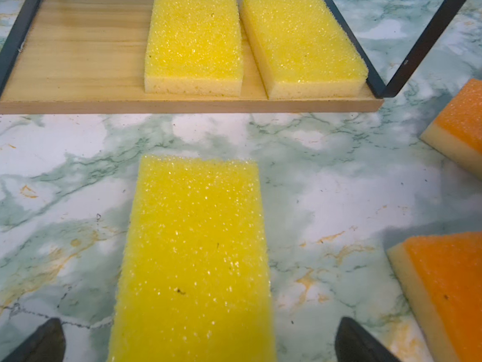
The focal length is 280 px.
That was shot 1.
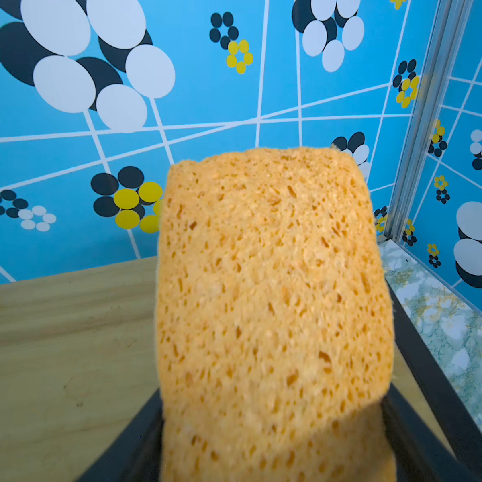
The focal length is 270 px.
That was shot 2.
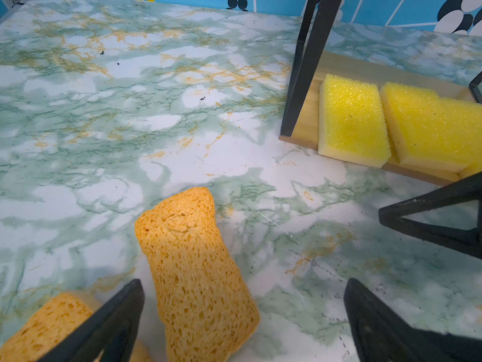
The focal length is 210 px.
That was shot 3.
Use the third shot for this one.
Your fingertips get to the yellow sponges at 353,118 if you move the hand 0.13 meters right, 0.03 meters up and 0.17 meters forward.
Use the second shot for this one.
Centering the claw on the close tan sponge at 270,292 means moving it 0.00 meters left and 0.04 meters up.
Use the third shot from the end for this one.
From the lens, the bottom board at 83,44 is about 0.23 meters away.
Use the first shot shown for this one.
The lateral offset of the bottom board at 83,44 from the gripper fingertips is 0.09 meters left.
